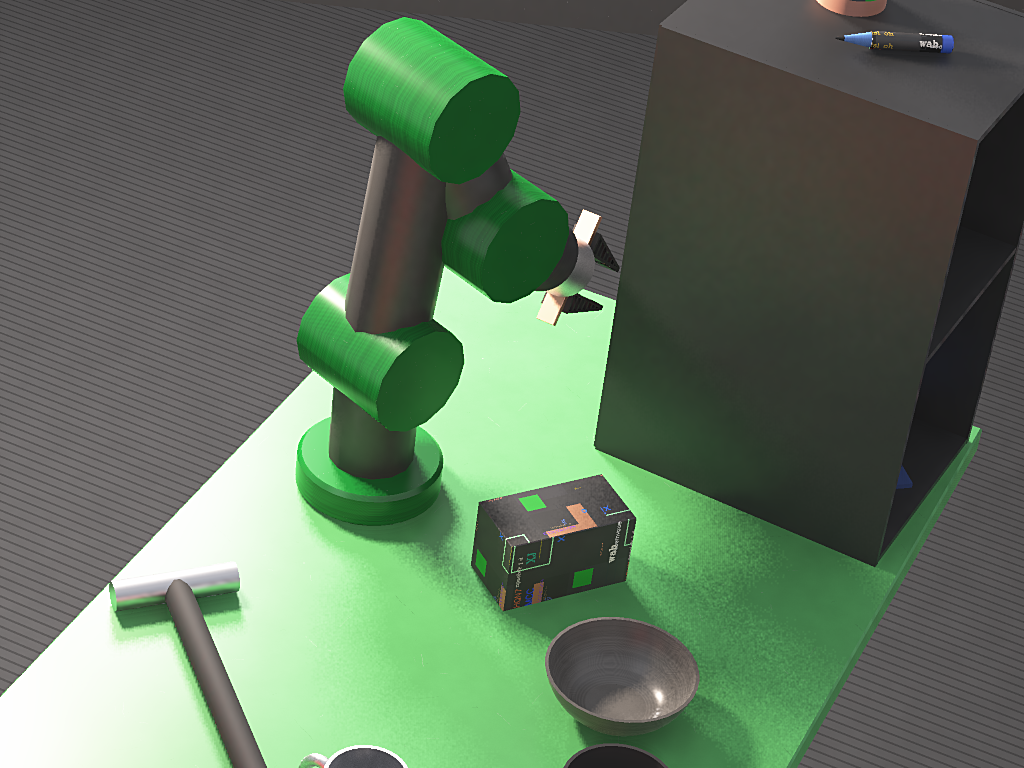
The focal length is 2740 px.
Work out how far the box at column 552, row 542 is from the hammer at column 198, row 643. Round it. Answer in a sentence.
The vector from the box at column 552, row 542 to the hammer at column 198, row 643 has a length of 0.3 m.

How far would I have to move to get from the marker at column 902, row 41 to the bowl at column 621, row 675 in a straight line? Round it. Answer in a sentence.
Going straight from the marker at column 902, row 41 to the bowl at column 621, row 675 covers 0.6 m.

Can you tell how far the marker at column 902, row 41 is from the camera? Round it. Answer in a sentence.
The distance from the camera to the marker at column 902, row 41 is 2.4 m.

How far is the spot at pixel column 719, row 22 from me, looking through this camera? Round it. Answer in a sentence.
Looking through the camera, the spot at pixel column 719, row 22 is about 2.4 m away.

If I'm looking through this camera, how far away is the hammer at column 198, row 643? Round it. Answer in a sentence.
In this image, the depth of the hammer at column 198, row 643 is roughly 2.3 m.

